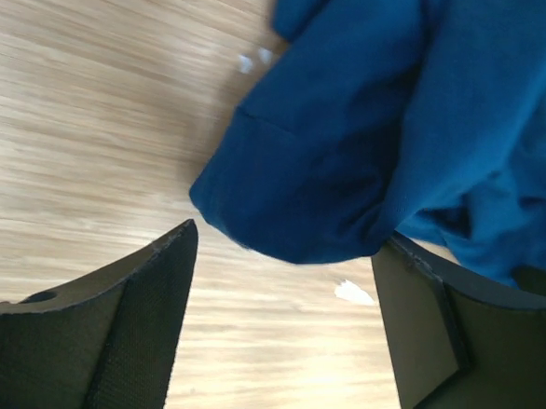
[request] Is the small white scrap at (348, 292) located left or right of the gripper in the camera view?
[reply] right
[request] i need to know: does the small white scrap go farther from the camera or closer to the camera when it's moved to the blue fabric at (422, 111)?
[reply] closer
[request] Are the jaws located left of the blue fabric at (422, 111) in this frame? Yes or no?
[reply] yes
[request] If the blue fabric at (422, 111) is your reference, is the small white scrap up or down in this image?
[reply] down
